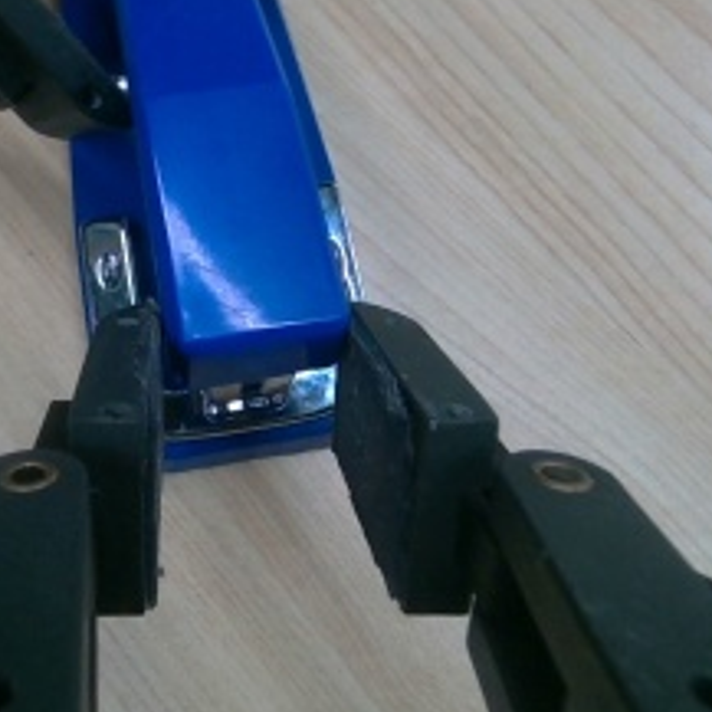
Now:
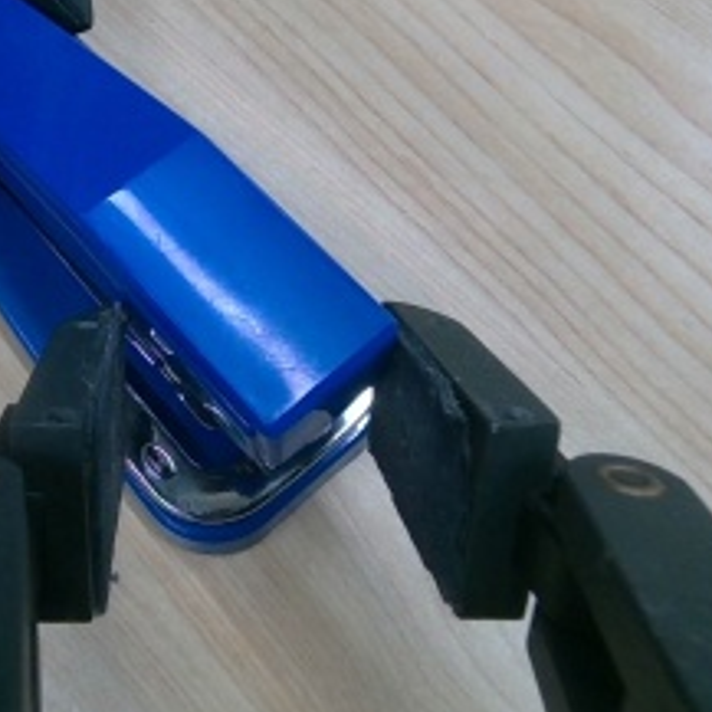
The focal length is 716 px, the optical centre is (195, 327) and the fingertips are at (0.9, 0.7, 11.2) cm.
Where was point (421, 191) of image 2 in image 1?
[491, 150]
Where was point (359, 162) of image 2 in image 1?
[432, 119]
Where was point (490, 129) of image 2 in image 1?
[561, 94]
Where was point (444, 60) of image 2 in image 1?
[519, 25]
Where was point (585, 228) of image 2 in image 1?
[649, 194]
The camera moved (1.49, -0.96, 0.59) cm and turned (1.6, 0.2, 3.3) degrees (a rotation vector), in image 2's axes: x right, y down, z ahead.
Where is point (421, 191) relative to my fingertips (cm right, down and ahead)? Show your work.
Match in image 1: (491, 150)
Lens distortion: small
With the camera's turn undone = (491, 150) rotated by (-1.6, -0.2, -3.3) degrees = (476, 155)
Disparity in x = 476 - 421 = 55 px
Pixels from centre = 476 - 195 = 281 px
Depth = (focal length * move right - pixels from centre * move ahead) / disparity = (716 * 1.49 - 281 * 0.59) / 55 = (1066.84 - 165.79) / 55 = 901.05 / 55 = 16.4 cm
Right of the camera = (x - centre x) * depth / focal length = (421 - 195) * 16.4 / 716 = 5.2 cm
Down from the camera = (y - centre y) * depth / focal length = (191 - 327) * 16.4 / 716 = -3.1 cm
Offset = (right, down, depth) - fingertips = (5.2, -3.1, 16.4) - (0.9, 0.7, 11.2) = (4.3, -3.8, 5.2) cm
Would the fingertips close on that exact spot? no
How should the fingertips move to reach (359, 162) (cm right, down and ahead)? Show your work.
Match in image 1: (432, 119)
Lens distortion: small
With the camera's turn undone = (432, 119) rotated by (-1.6, -0.2, -3.3) degrees = (416, 128)
Disparity in x = 416 - 359 = 57 px
Pixels from centre = 416 - 195 = 221 px
Depth = (focal length * move right - pixels from centre * move ahead) / disparity = (716 * 1.49 - 221 * 0.59) / 57 = (1066.84 - 130.39) / 57 = 936.45 / 57 = 16.4 cm
Right of the camera = (x - centre x) * depth / focal length = (359 - 195) * 16.4 / 716 = 3.8 cm
Down from the camera = (y - centre y) * depth / focal length = (162 - 327) * 16.4 / 716 = -3.8 cm
Offset = (right, down, depth) - fingertips = (3.8, -3.8, 16.4) - (0.9, 0.7, 11.2) = (2.9, -4.5, 5.2) cm
Would the fingertips close on that exact spot? no
